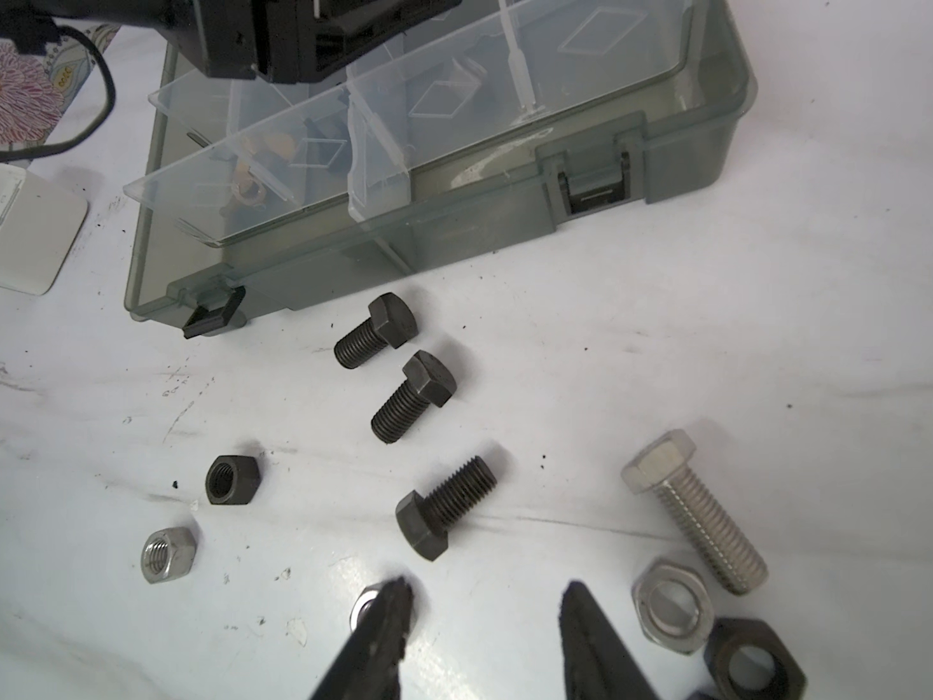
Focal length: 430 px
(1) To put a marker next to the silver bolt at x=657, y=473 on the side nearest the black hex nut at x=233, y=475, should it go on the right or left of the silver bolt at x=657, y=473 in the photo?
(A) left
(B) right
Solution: (A) left
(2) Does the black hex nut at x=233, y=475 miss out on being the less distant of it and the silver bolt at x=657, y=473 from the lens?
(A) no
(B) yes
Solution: (B) yes
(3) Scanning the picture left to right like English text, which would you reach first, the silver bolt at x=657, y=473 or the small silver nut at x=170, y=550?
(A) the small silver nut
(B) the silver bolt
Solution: (A) the small silver nut
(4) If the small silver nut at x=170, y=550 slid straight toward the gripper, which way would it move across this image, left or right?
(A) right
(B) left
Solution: (A) right
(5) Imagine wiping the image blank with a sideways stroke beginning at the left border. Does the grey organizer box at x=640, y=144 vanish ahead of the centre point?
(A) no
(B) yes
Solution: (A) no
